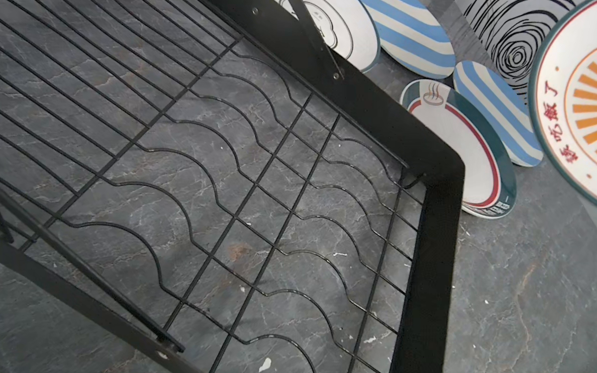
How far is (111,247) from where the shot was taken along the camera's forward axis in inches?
8.57

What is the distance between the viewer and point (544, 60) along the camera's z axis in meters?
0.30

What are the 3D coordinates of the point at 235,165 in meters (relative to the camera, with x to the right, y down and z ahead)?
(-0.054, -0.016, 0.290)

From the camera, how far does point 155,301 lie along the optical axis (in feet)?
0.71

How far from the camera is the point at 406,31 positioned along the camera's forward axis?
1.837 ft

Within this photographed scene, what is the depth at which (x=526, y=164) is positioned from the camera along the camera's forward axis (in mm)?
541

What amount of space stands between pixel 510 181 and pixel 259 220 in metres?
0.40

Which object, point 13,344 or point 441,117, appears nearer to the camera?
point 13,344

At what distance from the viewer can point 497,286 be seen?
0.39 m

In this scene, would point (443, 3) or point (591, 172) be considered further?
point (443, 3)

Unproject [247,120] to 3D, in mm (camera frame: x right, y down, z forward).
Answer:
(-47, -55, 312)

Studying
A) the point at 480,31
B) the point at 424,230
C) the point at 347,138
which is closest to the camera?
the point at 424,230

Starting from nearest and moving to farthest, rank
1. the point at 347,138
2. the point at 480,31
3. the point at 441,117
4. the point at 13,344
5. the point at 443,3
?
the point at 13,344 < the point at 347,138 < the point at 441,117 < the point at 443,3 < the point at 480,31

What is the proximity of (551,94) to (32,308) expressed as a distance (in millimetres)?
404

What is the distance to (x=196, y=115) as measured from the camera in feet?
0.97

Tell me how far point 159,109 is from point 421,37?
46.4cm

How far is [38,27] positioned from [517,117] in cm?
66.9

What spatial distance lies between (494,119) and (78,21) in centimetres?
57.2

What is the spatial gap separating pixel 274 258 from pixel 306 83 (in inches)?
6.95

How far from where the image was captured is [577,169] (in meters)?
0.28

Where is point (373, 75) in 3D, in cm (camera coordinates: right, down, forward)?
(10.1, -13.8, 47.1)

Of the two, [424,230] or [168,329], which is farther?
[424,230]

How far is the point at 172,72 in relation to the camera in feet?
1.00
